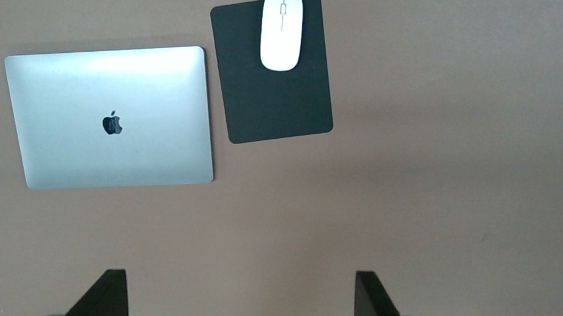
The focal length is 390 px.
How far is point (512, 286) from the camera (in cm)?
66.4
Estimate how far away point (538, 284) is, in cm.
66.3
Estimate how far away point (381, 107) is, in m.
0.601
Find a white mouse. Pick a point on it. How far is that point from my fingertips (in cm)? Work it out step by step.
Where the fingertips would meet: at (240, 290), depth ≈ 16.4 cm
White mouse: at (280, 39), depth ≈ 55.1 cm
Forward = object depth − fingertip depth = 55.1 − 16.4 = 38.7 cm
Right of the fingertips ≈ 3.2 cm
Down from the fingertips ≈ -21.1 cm
Straight-line distance = √(forward² + right² + down²) = √(38.7² + 3.2² + (-21.1)²) = 44.2 cm
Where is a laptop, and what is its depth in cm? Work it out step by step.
Position in the image: (107, 119)
Opposite edges: (15, 124), (208, 114)
Apparent span = √((208 − 15)² + (124 − 114)²) = 193 px
True span ≈ 30.6 cm
Distance from the camera = focal length × true span ÷ apparent span = 390 × 30.6 ÷ 193 = 61.8 cm
